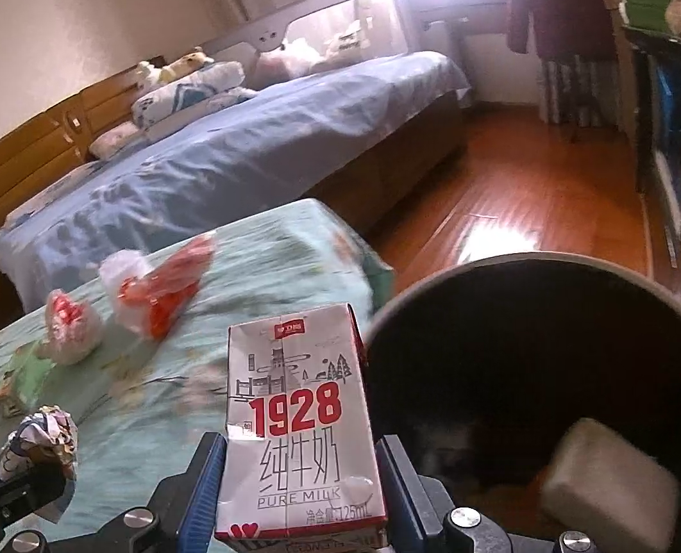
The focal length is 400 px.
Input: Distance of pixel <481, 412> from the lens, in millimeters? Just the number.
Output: 225
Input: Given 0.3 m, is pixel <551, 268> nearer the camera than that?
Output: yep
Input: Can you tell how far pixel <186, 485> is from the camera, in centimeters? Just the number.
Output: 7.9
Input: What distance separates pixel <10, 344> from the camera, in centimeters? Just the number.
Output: 42.0
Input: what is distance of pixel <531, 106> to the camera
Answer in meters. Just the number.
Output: 2.124
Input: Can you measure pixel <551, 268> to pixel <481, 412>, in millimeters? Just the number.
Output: 97
